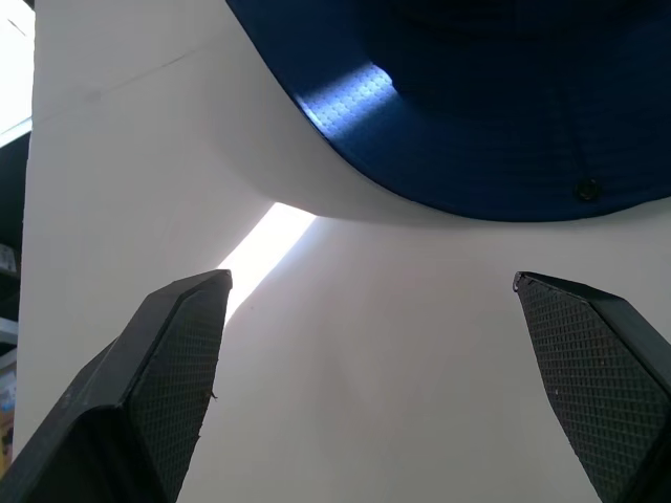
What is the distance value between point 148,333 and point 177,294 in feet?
0.035

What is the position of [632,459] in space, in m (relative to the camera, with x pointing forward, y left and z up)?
(0.063, -0.046, -0.032)

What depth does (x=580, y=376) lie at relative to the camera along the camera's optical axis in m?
0.077

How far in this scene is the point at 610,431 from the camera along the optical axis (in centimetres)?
6.8

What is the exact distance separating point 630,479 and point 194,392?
74mm

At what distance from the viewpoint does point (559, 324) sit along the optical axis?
0.084 meters

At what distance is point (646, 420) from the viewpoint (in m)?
0.061

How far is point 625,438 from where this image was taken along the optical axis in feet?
0.212

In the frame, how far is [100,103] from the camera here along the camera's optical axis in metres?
0.341

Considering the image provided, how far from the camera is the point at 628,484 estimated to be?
0.063 metres

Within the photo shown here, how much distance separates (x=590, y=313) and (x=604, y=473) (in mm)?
27

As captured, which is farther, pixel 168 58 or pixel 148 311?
pixel 168 58

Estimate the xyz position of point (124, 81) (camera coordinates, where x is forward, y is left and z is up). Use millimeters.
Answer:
(344, 178, 145)

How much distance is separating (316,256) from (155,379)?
5.95 inches

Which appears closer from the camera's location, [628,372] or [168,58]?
[628,372]

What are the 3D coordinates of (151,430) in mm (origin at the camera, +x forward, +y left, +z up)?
(61, 28, -27)

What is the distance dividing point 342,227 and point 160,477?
16.1 cm

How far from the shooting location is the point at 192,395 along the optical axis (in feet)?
0.249

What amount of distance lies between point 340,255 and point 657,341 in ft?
0.494

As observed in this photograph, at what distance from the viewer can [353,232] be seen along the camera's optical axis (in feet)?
0.694
